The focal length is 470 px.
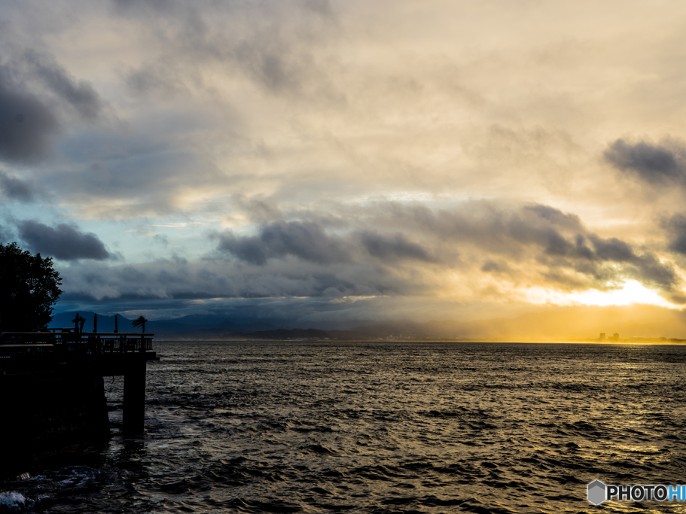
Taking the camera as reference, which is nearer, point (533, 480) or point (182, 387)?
point (533, 480)

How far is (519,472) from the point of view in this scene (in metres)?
22.6

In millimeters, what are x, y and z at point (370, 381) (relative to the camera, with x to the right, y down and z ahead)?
(3895, 18230, 68005)

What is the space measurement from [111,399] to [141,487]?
3188cm

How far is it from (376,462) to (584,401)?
3358 cm

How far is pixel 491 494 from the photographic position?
19.7m

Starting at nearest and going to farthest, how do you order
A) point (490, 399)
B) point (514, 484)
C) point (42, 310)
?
point (514, 484) → point (490, 399) → point (42, 310)

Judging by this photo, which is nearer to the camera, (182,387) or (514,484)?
(514,484)

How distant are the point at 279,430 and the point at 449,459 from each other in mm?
12621

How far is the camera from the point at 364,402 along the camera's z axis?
4559 cm

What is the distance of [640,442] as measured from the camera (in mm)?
29399

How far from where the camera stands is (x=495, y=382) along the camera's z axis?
219 feet

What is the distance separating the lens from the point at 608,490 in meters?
20.5

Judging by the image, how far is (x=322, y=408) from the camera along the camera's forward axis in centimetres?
4211

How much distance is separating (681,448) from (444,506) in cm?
1876

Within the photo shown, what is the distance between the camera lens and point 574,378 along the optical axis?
76.6 metres

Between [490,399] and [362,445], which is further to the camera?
[490,399]

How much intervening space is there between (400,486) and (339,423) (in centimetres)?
1494

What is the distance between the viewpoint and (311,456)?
2553 centimetres

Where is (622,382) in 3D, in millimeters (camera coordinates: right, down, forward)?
(41400, 18762, 70340)

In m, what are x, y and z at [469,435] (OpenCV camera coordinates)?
(8.29, 11.77, 30.93)

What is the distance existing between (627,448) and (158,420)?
3160cm

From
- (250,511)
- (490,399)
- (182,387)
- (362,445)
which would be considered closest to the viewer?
(250,511)
